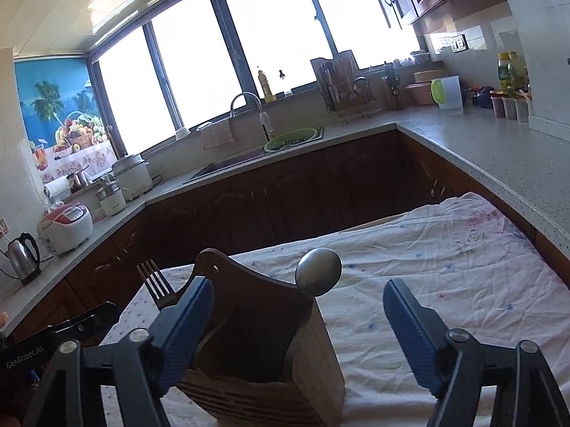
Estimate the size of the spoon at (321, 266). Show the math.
Actual size ≈ 3.6 cm
Opposite edges: (302, 292), (333, 251)
Apparent size = √((333 - 302)² + (292 - 251)²) = 51 px
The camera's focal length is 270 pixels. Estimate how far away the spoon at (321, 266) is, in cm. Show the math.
Depth = focal length · actual size / apparent size = 270 · 3.6 / 51 = 19.1 cm
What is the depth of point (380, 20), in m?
1.447
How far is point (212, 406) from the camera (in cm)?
20.5
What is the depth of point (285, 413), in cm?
16.8
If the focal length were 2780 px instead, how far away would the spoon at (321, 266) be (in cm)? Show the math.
Depth = focal length · actual size / apparent size = 2780 · 3.6 / 51 = 196.2 cm
